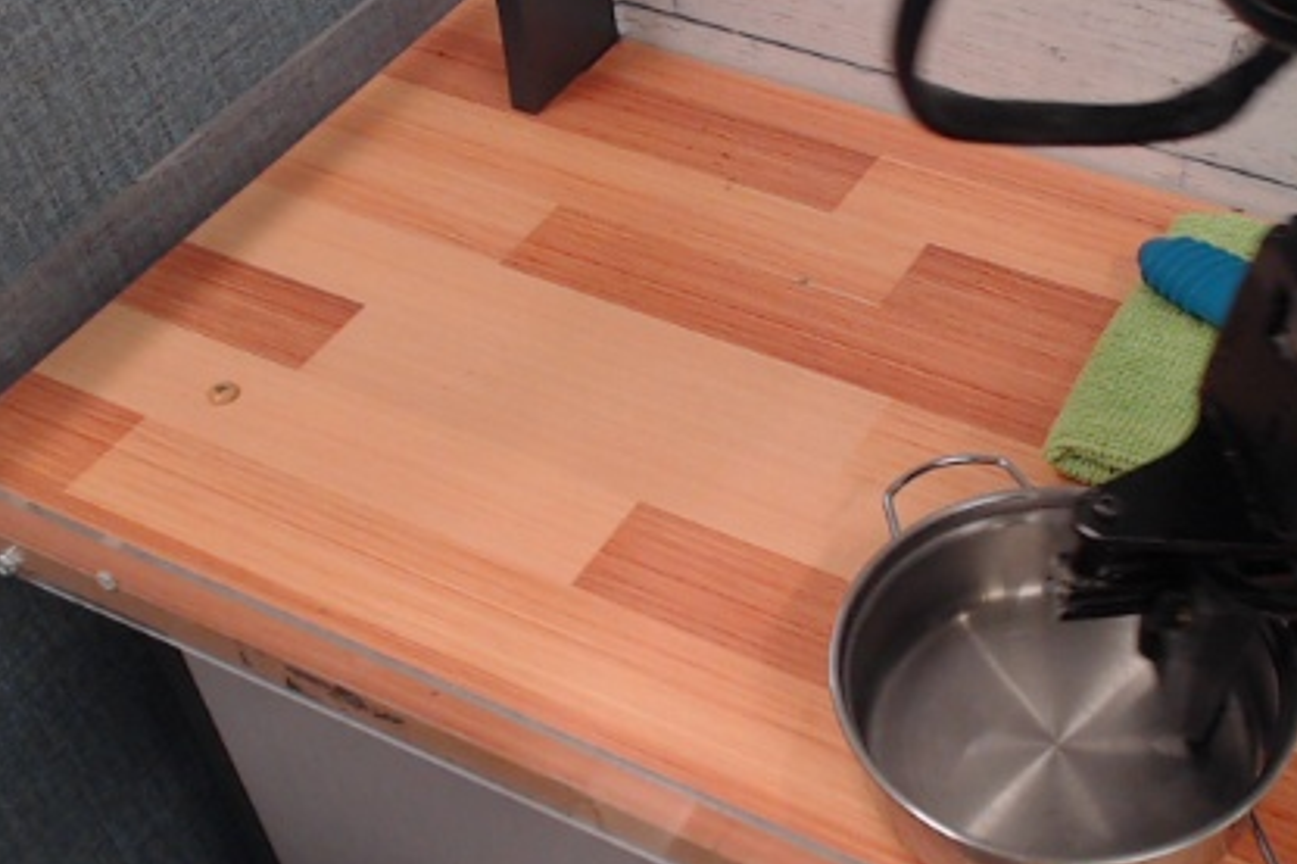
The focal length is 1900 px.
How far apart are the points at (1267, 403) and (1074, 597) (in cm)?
5.4
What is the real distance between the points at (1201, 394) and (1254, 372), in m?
0.022
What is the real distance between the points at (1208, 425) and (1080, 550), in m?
0.039
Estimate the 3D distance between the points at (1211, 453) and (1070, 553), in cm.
3.5
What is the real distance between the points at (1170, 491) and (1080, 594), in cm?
2.8
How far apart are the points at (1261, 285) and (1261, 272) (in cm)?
0.2
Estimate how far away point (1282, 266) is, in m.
0.359
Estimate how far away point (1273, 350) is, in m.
0.364
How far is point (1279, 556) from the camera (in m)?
0.391
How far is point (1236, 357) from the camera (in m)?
0.379
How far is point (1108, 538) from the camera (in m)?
0.364
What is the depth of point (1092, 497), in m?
0.368
